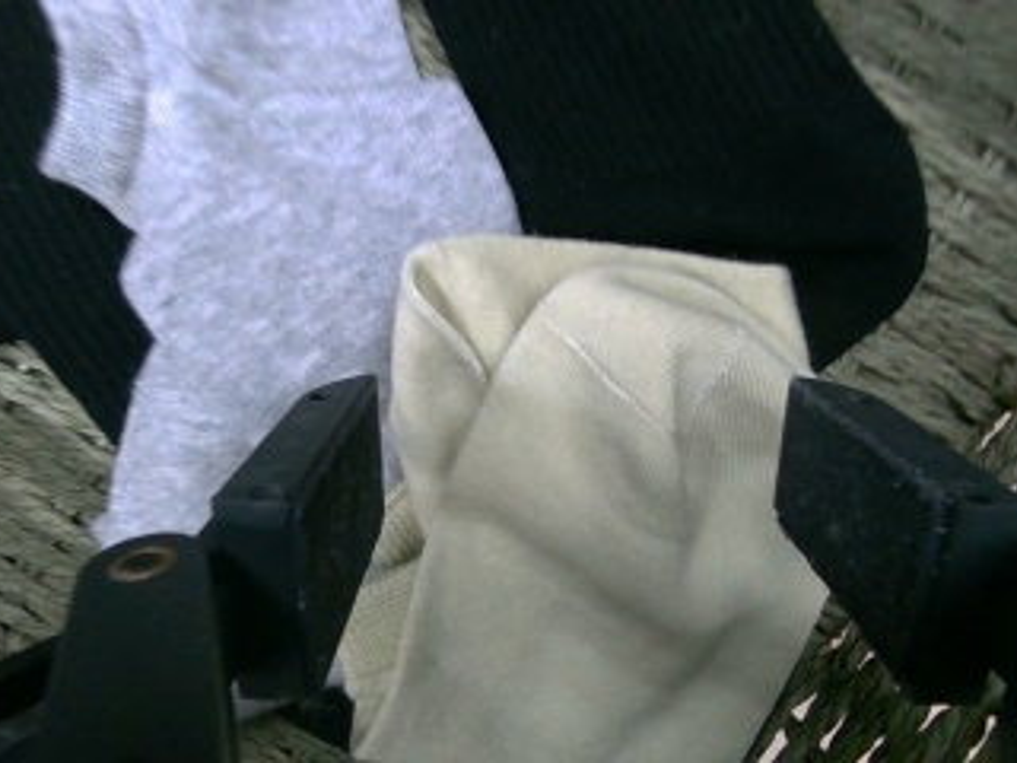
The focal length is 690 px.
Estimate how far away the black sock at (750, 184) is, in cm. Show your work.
Real span ≈ 8.6 cm
Opposite edges: (513, 184), (920, 184)
Span in pixels = 920 - 513 = 407 px
Distance from the camera = focal length × real span / span in pixels = 690 × 8.6 / 407 = 14.6 cm
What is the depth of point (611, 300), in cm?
11.5
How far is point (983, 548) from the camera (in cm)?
6.4
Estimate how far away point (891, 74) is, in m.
0.147
